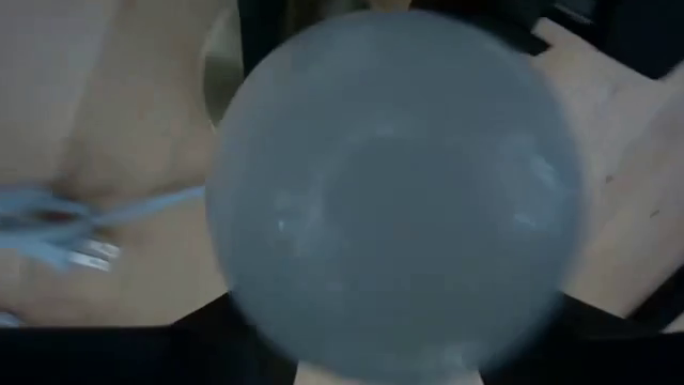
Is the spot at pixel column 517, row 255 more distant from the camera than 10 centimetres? No
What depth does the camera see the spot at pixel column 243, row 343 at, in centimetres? Approximately 5.7 centimetres
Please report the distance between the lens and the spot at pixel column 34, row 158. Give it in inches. Approximately 6.5 inches
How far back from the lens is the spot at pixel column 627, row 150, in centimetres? Approximately 24.6 centimetres
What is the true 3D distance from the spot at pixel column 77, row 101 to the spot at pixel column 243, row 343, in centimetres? Approximately 16.2 centimetres
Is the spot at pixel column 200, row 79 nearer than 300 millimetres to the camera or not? Yes
